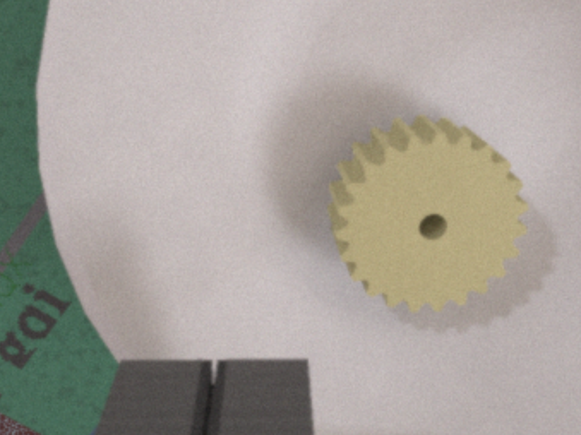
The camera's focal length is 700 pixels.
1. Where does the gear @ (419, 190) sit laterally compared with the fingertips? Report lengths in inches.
Right by 1.6 inches
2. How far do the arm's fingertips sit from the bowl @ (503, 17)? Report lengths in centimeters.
10.7 centimeters
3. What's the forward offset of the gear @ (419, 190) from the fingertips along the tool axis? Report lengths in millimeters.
41 millimeters
